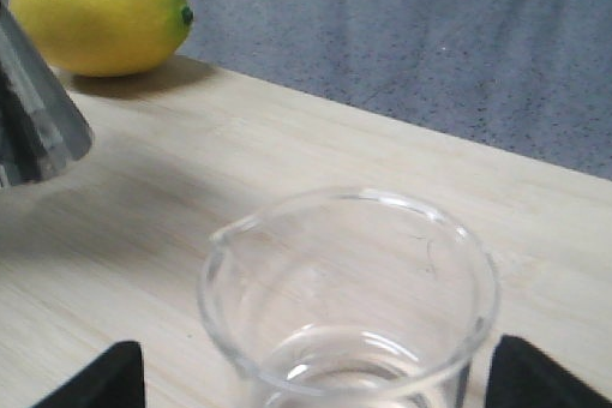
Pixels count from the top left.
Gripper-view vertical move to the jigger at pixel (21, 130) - up
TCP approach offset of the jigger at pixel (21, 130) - 8.0 centimeters
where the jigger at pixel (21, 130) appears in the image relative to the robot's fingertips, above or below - above
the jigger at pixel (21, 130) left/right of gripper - left
